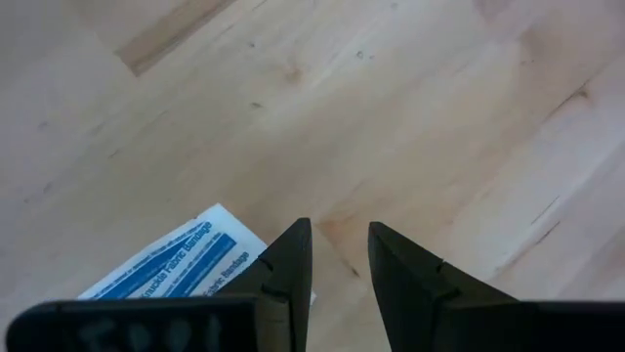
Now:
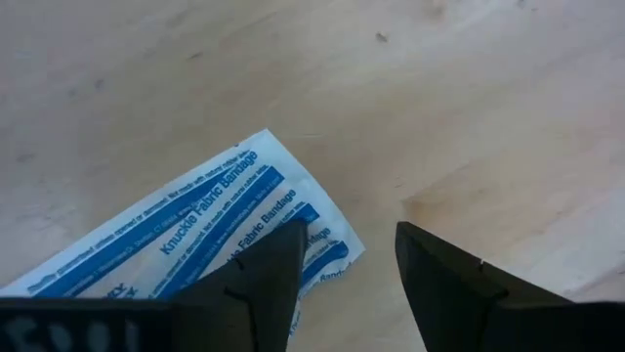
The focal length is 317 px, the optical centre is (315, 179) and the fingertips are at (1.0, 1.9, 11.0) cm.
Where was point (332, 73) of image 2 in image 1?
[226, 139]
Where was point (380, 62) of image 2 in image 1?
[261, 122]
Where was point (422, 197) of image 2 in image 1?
[332, 215]
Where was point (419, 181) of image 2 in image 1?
[325, 202]
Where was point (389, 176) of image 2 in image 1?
[298, 205]
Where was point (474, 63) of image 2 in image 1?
[337, 104]
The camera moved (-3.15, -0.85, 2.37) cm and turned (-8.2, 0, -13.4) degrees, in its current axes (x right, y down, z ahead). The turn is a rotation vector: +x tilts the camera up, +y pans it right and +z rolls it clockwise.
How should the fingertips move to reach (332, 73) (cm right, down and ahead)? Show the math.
Match in image 1: (226, 139)
Lens distortion: small
Corrected for the turn = (226, 139) rotated by (8.2, 0, 13.4) degrees = (240, 72)
Parallax in x = 240 - 332 = -92 px
Pixels from centre = 240 - 315 = -75 px
Depth = (focal length * move right - pixels from centre * move ahead) / parallax = (317 * (-3.15) - (-75) * 2.37) / (-92) = (-998.55 - (-177.75)) / (-92) = -820.8 / (-92) = 8.9 cm
Right of the camera = (x - centre x) * depth / focal length = (332 - 315) * 8.9 / 317 = 0.5 cm
Down from the camera = (y - centre y) * depth / focal length = (73 - 179) * 8.9 / 317 = -3.0 cm
Offset = (right, down, depth) - fingertips = (0.5, -3.0, 8.9) - (1.0, 1.9, 11.0) = (-0.5, -4.9, -2.1) cm
Between the fingers? no
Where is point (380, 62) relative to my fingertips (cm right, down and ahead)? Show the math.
Match in image 1: (261, 122)
Lens distortion: small
Corrected for the turn = (261, 122) rotated by (8.2, 0, 13.4) degrees = (280, 62)
Parallax in x = 280 - 380 = -100 px
Pixels from centre = 280 - 315 = -35 px
Depth = (focal length * move right - pixels from centre * move ahead) / parallax = (317 * (-3.15) - (-35) * 2.37) / (-100) = (-998.55 - (-82.95)) / (-100) = -915.6 / (-100) = 9.2 cm
Right of the camera = (x - centre x) * depth / focal length = (380 - 315) * 9.2 / 317 = 1.9 cm
Down from the camera = (y - centre y) * depth / focal length = (62 - 179) * 9.2 / 317 = -3.4 cm
Offset = (right, down, depth) - fingertips = (1.9, -3.4, 9.2) - (1.0, 1.9, 11.0) = (0.9, -5.3, -1.8) cm
Between the fingers? no
